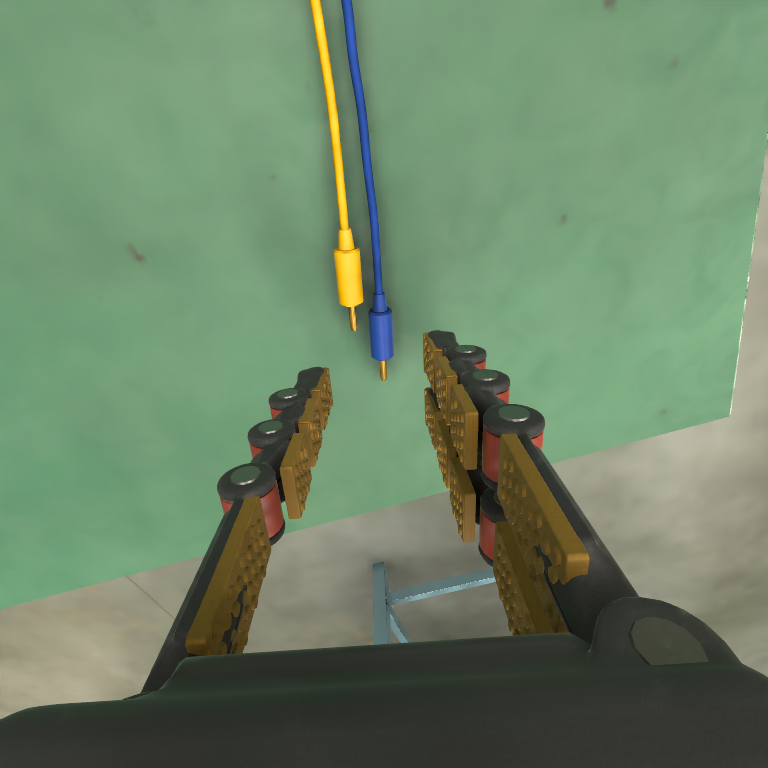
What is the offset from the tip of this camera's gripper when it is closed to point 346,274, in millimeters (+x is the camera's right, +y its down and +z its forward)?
(-16, -61, 34)

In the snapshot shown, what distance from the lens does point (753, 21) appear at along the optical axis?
16.8 centimetres

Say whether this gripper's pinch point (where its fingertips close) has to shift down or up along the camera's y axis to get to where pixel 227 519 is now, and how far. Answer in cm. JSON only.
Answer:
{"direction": "down", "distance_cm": 2.4}

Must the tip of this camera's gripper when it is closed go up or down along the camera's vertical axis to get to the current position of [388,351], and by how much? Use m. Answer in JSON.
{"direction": "up", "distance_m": 0.025}

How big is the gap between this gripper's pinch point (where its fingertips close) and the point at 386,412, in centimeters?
9.5

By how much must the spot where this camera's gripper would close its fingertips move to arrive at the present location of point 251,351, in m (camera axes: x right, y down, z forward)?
(-0.073, -0.026, 0.068)

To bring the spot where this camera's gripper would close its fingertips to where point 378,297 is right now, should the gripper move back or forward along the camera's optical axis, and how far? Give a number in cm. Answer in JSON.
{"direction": "forward", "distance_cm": 4.4}

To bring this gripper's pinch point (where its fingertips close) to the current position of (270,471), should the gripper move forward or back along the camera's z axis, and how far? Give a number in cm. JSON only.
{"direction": "back", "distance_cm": 5.8}

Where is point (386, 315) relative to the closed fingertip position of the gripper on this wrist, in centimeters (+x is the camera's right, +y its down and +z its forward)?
(0.4, -4.3, 4.7)

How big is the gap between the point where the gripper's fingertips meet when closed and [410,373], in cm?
8.3

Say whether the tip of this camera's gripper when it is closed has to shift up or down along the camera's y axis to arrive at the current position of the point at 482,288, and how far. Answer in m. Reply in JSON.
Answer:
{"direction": "up", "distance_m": 0.059}

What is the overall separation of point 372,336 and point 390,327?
1.1cm

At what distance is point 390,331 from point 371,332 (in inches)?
0.40

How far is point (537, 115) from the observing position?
0.182 meters

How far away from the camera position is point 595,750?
37mm

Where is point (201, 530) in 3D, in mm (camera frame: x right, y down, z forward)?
(-138, 111, 314)

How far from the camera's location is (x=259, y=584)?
0.095 m

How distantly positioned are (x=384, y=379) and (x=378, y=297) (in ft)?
0.164

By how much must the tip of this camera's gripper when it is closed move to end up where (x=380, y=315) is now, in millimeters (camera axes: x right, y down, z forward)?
(1, -43, 46)

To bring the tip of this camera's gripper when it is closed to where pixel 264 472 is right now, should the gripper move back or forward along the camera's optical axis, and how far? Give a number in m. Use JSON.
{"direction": "back", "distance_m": 0.059}
